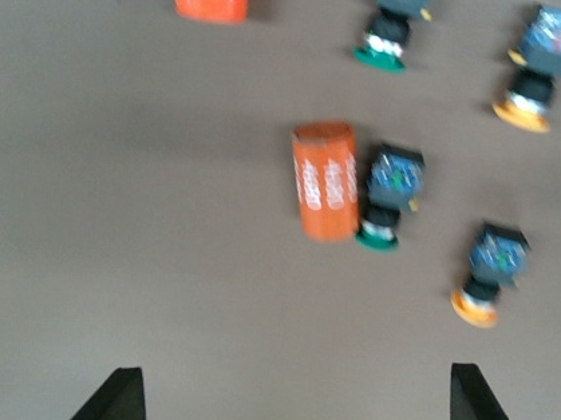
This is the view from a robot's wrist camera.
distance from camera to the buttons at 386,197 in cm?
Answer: I'd estimate 38.2cm.
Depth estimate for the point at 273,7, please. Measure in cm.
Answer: 35.8cm from the camera.
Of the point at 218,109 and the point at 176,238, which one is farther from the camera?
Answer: That would be the point at 176,238.
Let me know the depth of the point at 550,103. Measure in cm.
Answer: Close to 35.3cm.
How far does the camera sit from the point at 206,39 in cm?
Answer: Maybe 37.7cm.
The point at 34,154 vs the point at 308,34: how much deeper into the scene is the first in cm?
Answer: It's 8.8cm deeper.
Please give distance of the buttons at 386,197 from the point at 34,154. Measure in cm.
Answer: Close to 29.4cm.
